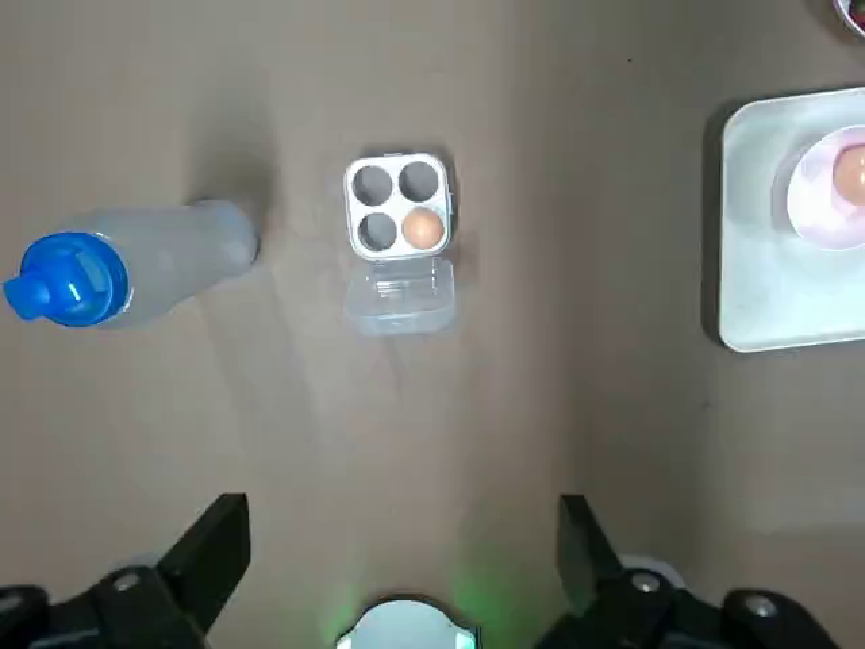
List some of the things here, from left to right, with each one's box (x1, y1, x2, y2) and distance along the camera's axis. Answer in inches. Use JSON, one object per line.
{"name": "plastic bottle with blue cap", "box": [3, 200, 258, 327], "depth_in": 13.5}
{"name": "white tray", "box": [343, 153, 453, 262], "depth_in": 21.2}
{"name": "white egg carton", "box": [345, 153, 453, 262], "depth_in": 21.6}
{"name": "brown egg", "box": [403, 207, 445, 250], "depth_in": 20.6}
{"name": "white tray", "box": [719, 88, 865, 353], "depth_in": 22.9}
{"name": "pink bowl", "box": [787, 126, 865, 251], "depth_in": 21.7}

